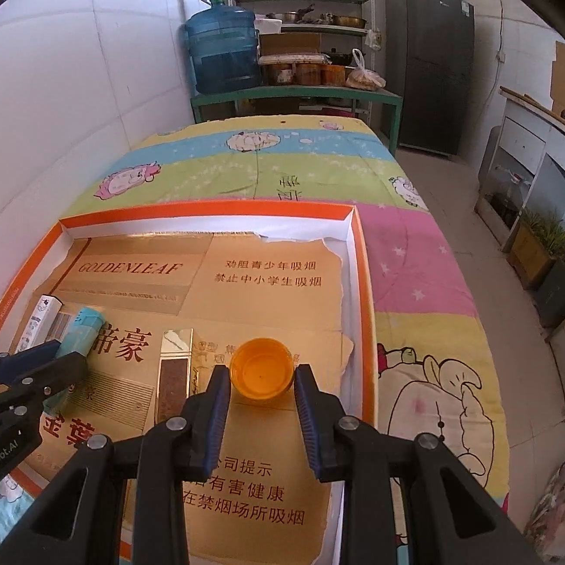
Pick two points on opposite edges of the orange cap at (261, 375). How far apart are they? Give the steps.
Physical size ≈ 2.9 cm
Endpoints: (261, 338), (261, 401)
Size in pixels = 401 - 338 = 63 px
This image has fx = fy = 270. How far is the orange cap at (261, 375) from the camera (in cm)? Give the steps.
Distance from the camera = focal length × physical size / size in pixels = 270 × 2.9 / 63 = 12.4 cm
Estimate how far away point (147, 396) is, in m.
0.136
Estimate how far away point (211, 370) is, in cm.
14.3
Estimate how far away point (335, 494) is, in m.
0.100
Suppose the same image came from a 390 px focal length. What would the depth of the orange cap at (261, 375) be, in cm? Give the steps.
Distance from the camera = focal length × physical size / size in pixels = 390 × 2.9 / 63 = 18.0 cm
